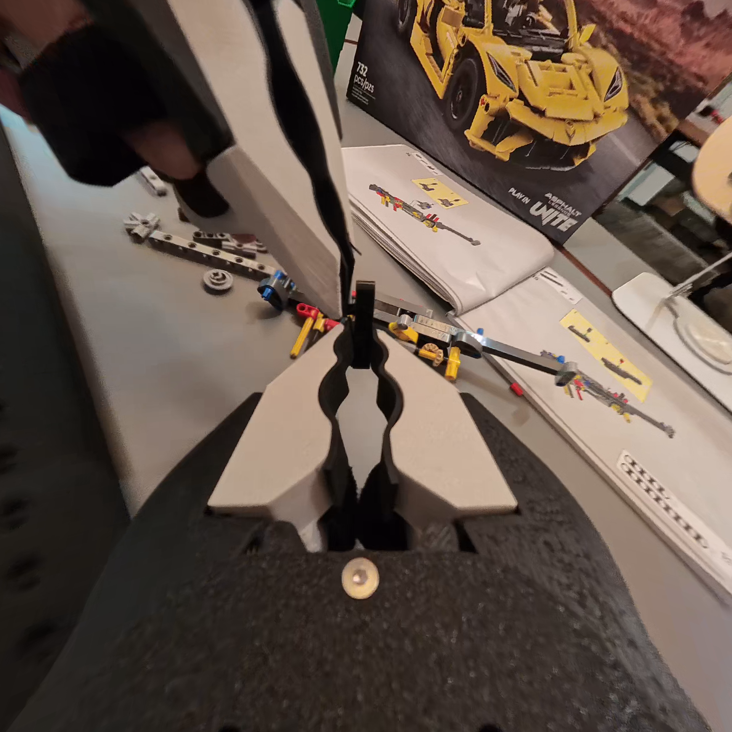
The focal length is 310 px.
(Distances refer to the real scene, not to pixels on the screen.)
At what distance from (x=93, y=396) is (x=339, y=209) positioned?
0.503ft

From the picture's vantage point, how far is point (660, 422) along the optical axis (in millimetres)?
275

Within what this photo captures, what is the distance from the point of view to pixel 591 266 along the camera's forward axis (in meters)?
0.414

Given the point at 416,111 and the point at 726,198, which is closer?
the point at 726,198

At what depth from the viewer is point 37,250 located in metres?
0.176

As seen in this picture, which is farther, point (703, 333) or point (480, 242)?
point (703, 333)

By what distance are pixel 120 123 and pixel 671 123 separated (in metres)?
0.463

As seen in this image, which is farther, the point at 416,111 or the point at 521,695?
the point at 416,111

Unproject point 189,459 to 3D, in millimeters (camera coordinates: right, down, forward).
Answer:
(-43, 23, 74)

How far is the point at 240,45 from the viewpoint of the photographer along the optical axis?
0.080 m

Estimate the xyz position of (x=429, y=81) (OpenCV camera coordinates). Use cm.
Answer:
(8.1, -36.3, 39.1)

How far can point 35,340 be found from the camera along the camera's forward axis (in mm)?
144

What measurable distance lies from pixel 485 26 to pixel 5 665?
574mm

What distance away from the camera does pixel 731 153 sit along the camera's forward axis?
273mm

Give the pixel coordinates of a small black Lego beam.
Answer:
(364, 317)

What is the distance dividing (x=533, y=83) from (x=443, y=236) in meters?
0.205

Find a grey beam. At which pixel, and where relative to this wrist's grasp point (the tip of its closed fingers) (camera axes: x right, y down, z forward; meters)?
[210, 253], offset (-0.109, -0.064, 0.064)

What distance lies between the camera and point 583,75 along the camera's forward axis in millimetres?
317

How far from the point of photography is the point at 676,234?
8.706 feet
